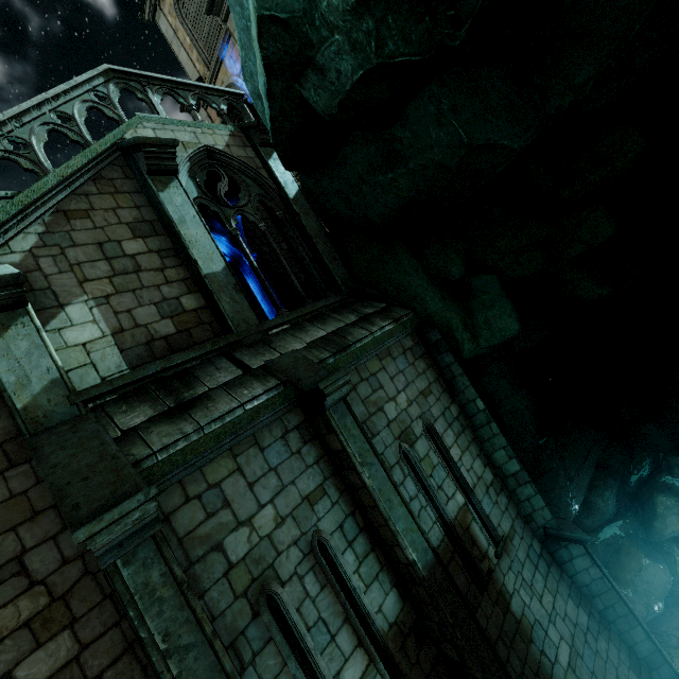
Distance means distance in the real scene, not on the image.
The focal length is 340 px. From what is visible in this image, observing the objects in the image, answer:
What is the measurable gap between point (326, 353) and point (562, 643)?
25.3ft

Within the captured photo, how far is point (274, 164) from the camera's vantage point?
349 inches

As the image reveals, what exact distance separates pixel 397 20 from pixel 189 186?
5.46 metres

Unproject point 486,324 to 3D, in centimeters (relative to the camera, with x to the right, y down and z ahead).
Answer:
(356, -37, 822)

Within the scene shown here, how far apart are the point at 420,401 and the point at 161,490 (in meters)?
5.30

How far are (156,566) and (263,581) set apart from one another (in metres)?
1.57

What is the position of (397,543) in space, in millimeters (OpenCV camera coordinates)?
(889, 3139, 5219)

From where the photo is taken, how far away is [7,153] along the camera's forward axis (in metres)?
5.57

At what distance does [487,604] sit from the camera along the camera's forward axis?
6.45m

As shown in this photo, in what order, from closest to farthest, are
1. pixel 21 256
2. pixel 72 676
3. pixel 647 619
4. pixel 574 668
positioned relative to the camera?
pixel 72 676
pixel 21 256
pixel 574 668
pixel 647 619

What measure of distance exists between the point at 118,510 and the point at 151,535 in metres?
0.51

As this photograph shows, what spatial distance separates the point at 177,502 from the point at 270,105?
6.26m

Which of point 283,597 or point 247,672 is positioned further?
point 283,597

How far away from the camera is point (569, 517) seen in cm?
1125

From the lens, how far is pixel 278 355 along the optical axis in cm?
611

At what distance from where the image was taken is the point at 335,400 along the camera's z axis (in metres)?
5.47

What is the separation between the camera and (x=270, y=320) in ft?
22.3

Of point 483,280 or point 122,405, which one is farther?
point 483,280

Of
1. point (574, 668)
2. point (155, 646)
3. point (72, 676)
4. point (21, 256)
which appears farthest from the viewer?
point (574, 668)

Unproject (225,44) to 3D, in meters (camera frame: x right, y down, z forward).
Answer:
(-4.49, -11.62, 13.35)

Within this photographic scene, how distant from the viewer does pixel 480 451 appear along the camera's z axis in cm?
812

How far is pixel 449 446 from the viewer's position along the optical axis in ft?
24.8

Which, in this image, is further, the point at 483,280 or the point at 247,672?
the point at 483,280
